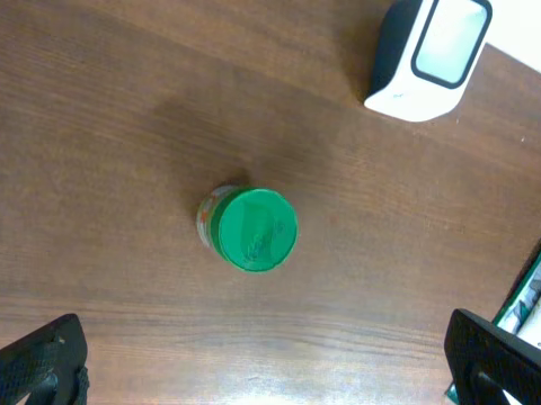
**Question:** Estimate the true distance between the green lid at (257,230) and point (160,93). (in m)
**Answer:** ~0.153 m

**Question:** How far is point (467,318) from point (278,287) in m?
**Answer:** ~0.304 m

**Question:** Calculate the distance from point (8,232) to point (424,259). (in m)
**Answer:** ~0.440 m

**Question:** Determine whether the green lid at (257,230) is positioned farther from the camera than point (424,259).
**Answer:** no

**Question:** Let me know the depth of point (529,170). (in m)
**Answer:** ~0.528 m

